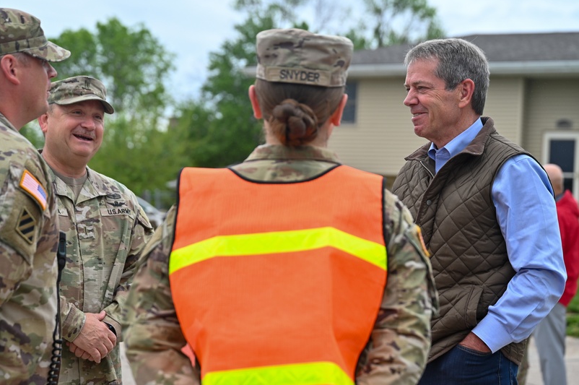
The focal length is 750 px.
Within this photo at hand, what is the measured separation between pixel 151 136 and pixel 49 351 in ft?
101

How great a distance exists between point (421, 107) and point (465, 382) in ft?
4.01

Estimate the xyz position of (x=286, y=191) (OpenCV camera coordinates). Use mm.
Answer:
(-9, -4, 2095)

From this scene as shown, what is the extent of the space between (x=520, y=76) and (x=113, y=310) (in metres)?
20.1

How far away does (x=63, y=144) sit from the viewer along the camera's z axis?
3.83 m

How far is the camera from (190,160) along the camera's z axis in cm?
3650

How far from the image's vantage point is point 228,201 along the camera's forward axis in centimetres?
209

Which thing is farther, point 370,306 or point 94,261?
point 94,261

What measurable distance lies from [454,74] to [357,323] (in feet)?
5.49

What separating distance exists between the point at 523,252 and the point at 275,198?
141 cm

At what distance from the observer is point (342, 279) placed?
79.7 inches

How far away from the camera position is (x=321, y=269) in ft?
6.55

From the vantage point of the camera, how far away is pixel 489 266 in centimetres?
316

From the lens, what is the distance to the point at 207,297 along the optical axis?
6.63 feet

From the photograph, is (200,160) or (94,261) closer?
(94,261)

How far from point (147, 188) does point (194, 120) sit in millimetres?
7846

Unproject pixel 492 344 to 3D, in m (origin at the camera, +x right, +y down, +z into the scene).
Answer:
(0.82, 0.61, 3.03)

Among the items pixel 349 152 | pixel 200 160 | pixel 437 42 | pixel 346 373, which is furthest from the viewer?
pixel 200 160

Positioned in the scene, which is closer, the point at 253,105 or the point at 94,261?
the point at 253,105

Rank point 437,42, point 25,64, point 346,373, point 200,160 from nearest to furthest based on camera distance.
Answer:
point 346,373
point 25,64
point 437,42
point 200,160

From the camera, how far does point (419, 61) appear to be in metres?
3.42

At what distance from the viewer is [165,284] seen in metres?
2.15

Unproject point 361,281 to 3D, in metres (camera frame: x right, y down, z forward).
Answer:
(0.20, 0.24, 2.05)
